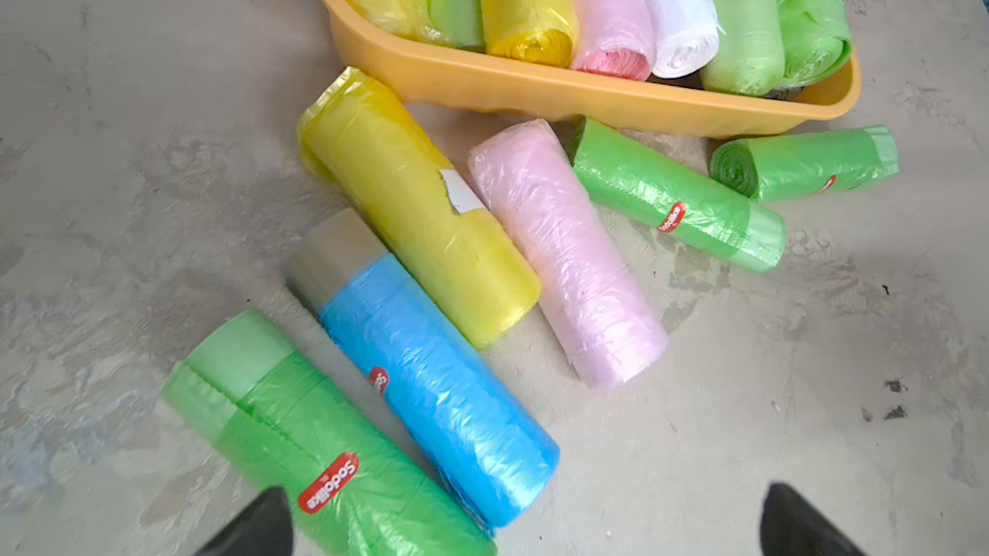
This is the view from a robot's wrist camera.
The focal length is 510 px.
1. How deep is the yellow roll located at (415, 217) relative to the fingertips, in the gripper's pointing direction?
14.9 centimetres
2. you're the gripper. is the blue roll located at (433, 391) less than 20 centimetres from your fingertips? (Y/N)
Y
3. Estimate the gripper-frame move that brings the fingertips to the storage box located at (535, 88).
Right 0.3 centimetres / up 2.5 centimetres / forward 19.6 centimetres
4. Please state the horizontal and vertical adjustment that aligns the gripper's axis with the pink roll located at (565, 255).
Right 1.8 centimetres / down 4.4 centimetres
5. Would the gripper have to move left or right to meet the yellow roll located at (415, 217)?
Left
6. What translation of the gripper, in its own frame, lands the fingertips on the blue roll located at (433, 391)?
Left 4.1 centimetres / down 7.2 centimetres / forward 10.0 centimetres
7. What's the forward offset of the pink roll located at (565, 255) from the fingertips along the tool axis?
15.8 centimetres
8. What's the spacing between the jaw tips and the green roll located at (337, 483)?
13.1 centimetres
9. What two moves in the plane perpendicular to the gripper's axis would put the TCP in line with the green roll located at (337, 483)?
Left 7.3 centimetres / down 8.5 centimetres
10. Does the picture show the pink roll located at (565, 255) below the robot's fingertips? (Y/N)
N
